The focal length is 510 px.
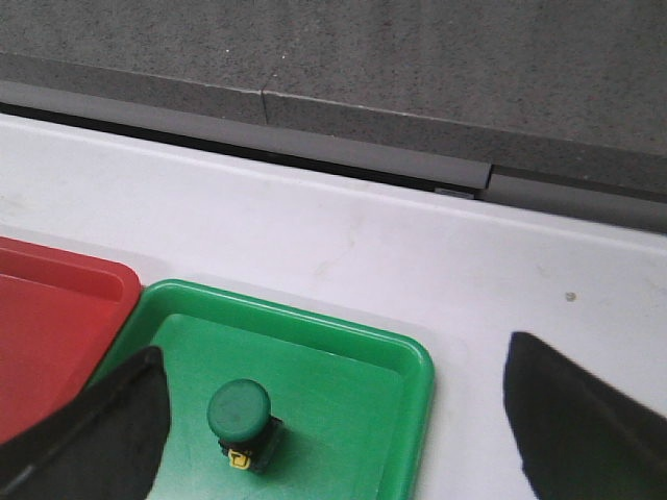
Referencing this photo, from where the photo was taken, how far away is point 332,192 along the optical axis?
537 millimetres

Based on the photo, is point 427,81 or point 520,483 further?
point 427,81

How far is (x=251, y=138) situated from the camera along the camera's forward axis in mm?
561

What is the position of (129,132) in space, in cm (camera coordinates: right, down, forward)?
(-23.5, -12.3, 60.4)

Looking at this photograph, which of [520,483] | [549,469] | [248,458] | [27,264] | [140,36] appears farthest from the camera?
[140,36]

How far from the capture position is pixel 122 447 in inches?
3.65

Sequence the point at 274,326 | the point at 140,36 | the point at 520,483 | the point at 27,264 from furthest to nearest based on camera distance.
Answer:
the point at 140,36, the point at 27,264, the point at 274,326, the point at 520,483

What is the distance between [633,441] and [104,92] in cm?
57.6

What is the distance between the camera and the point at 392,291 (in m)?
0.457

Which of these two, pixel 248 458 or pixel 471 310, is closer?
pixel 248 458

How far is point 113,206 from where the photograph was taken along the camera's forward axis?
53.4 cm

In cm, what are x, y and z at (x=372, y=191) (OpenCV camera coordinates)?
(4.4, -4.9, 53.6)

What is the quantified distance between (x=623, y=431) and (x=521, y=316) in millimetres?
385

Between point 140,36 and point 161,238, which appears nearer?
point 161,238

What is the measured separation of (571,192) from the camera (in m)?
0.492

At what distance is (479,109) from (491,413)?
257 mm

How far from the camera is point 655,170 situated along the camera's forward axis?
1.400 ft

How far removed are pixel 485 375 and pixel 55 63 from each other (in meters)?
0.512

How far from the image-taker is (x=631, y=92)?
0.469 metres

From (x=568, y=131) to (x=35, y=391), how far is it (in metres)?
0.481

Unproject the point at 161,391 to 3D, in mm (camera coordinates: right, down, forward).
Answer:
(-36, 32, 109)

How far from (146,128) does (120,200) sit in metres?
0.099

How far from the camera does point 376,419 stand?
386 mm
